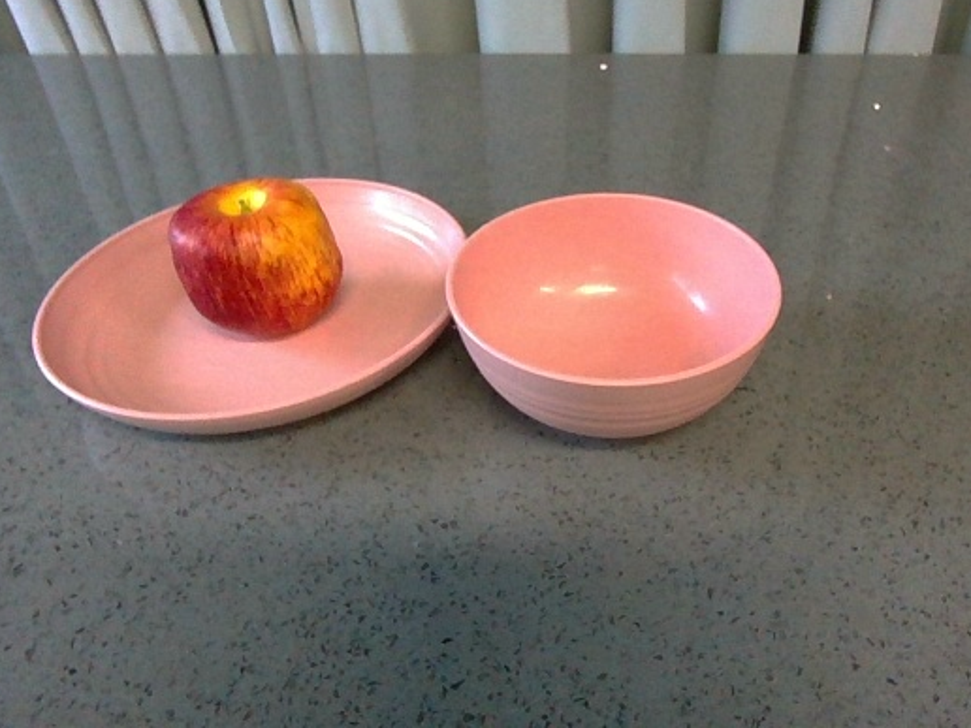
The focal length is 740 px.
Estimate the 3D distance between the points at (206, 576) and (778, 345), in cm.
25.4
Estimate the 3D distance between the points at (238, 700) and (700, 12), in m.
0.66
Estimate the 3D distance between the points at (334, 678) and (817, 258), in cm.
31.3
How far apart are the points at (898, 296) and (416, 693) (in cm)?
29.8
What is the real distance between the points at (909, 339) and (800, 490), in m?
0.12
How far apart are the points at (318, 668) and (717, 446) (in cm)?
16.4
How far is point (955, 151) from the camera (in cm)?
53.0
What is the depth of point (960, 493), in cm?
27.7
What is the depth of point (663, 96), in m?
0.62
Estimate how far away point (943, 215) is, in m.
0.46
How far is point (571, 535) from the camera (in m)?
0.26
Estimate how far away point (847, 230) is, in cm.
43.7
